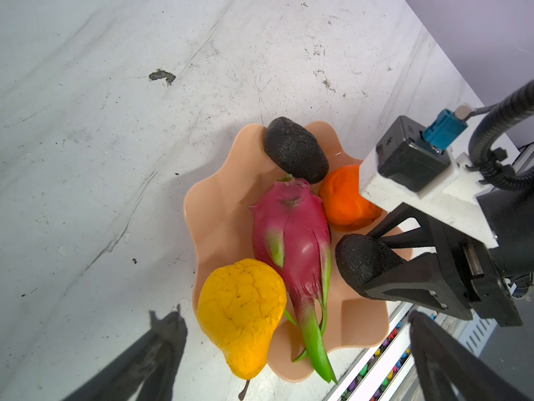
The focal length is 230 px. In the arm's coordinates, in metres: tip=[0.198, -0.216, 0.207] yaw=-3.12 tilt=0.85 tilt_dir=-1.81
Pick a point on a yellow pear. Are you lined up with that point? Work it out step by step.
Yellow pear: at (240, 308)
Going straight down, the gripper lands at: (267, 310)
Offset right in the image: about -0.020 m
Offset up in the image: about 0.002 m
Image right, in the arm's axes = (cos(yaw), sin(yaw)) = (cos(-3.12), sin(-3.12)) = (-1.000, -0.022)
Image up, in the arm's axes = (-sin(yaw), cos(yaw)) = (0.022, -1.000)
Move = offset right * image right + offset up * image up = -0.020 * (-1.000, -0.022) + 0.002 * (0.022, -1.000) = (0.020, -0.002) m
New position = tip + move = (0.198, -0.216) + (0.020, -0.002) = (0.218, -0.218) m
Distance to move = sqrt(0.020^2 + (-0.002)^2) = 0.02010 m
Lined up (within 0.02 m)? 0.02010 >= 0.02, so no
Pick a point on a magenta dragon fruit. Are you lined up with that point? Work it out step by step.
Magenta dragon fruit: at (293, 236)
Going straight down, the gripper lands at: (267, 310)
Offset right in the image: about 0.024 m
Offset up in the image: about 0.056 m
Image right, in the arm's axes = (cos(yaw), sin(yaw)) = (cos(-3.12), sin(-3.12)) = (-1.000, -0.022)
Image up, in the arm's axes = (-sin(yaw), cos(yaw)) = (0.022, -1.000)
Move = offset right * image right + offset up * image up = 0.024 * (-1.000, -0.022) + 0.056 * (0.022, -1.000) = (-0.023, -0.057) m
New position = tip + move = (0.198, -0.216) + (-0.023, -0.057) = (0.175, -0.273) m
Distance to move = sqrt((-0.023)^2 + (-0.057)^2) = 0.061 m
Lined up (within 0.02 m)? 0.061 >= 0.02, so no
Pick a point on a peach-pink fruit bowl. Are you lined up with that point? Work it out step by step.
Peach-pink fruit bowl: at (223, 222)
Going straight down, the gripper lands at: (267, 310)
Offset right in the image: about -0.040 m
Offset up in the image: about 0.080 m
Image right, in the arm's axes = (cos(yaw), sin(yaw)) = (cos(-3.12), sin(-3.12)) = (-1.000, -0.022)
Image up, in the arm's axes = (-sin(yaw), cos(yaw)) = (0.022, -1.000)
Move = offset right * image right + offset up * image up = -0.040 * (-1.000, -0.022) + 0.080 * (0.022, -1.000) = (0.042, -0.079) m
New position = tip + move = (0.198, -0.216) + (0.042, -0.079) = (0.240, -0.295) m
Distance to move = sqrt(0.042^2 + (-0.079)^2) = 0.089 m
Lined up (within 0.02 m)? 0.089 >= 0.02, so no
